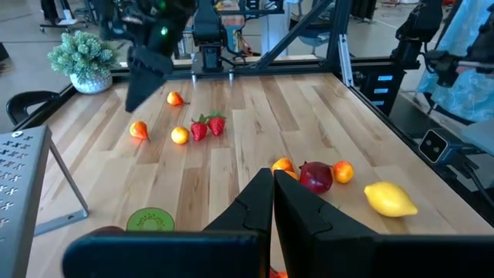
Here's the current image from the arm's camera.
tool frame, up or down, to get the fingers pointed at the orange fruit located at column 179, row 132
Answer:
down
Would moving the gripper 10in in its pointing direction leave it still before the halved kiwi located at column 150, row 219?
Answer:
no
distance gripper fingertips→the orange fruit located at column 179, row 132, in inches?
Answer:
14.8
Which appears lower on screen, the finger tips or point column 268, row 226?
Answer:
point column 268, row 226
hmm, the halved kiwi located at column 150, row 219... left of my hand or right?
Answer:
left
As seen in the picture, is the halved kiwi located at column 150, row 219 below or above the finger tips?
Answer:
below
